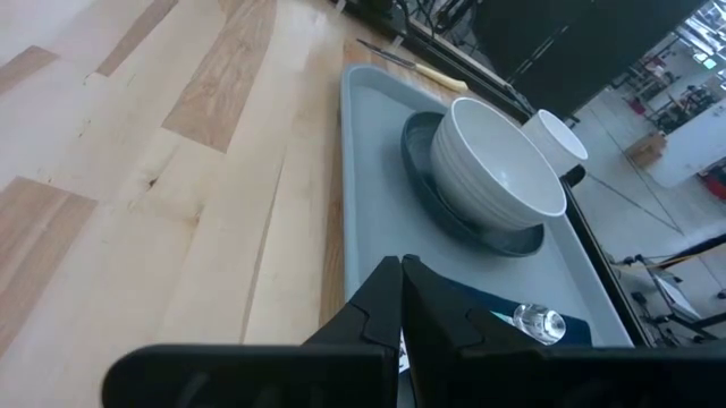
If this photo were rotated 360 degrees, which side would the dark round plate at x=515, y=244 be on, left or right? right
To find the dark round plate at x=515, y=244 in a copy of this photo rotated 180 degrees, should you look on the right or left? left
